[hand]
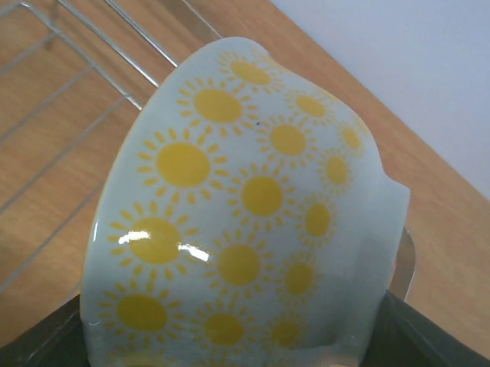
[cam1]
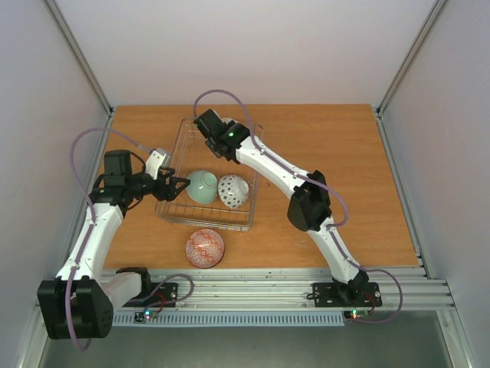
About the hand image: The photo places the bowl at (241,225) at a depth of three inches.
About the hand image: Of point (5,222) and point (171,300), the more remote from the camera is point (5,222).
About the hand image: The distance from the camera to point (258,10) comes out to fourteen inches.
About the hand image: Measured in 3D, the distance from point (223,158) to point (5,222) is eight inches.
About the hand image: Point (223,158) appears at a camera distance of three inches.
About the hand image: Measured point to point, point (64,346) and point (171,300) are one inch apart.
